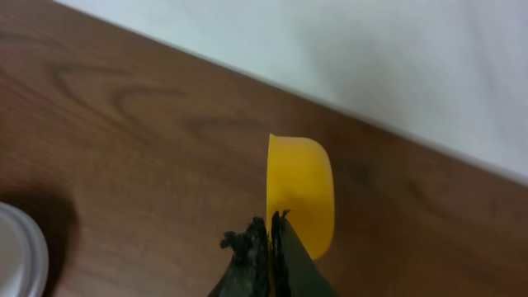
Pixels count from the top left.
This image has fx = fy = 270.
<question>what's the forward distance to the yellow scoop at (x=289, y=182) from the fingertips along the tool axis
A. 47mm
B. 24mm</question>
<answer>B.</answer>
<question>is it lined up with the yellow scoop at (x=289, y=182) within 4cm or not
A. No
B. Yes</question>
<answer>B.</answer>
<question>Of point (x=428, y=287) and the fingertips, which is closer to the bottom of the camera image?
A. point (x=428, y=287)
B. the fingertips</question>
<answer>A.</answer>
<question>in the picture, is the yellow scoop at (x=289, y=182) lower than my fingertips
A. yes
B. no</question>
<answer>B.</answer>
